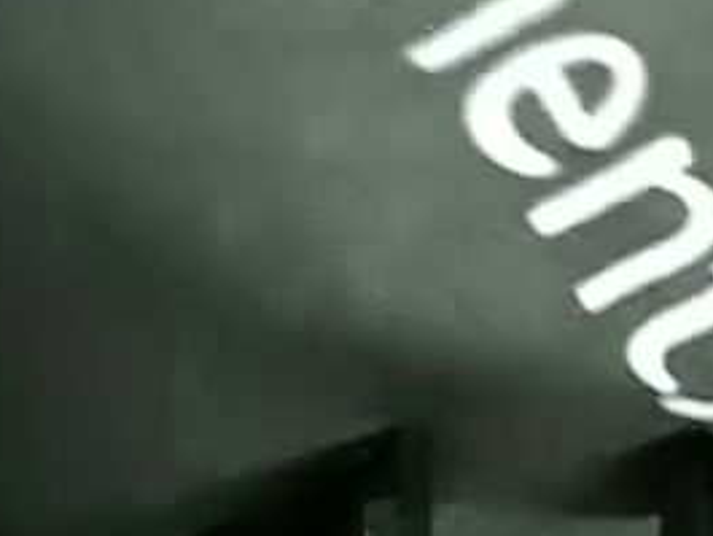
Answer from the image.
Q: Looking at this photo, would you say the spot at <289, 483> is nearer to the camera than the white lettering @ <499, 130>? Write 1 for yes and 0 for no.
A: 0
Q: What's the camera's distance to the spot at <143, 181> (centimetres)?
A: approx. 9.5 cm
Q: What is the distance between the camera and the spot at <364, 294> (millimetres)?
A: approx. 102 mm
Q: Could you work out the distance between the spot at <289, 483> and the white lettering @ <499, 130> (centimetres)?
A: approx. 4.0 cm
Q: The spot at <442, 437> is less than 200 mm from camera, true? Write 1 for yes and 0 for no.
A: 1
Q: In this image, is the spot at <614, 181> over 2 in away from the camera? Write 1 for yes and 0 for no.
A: 1
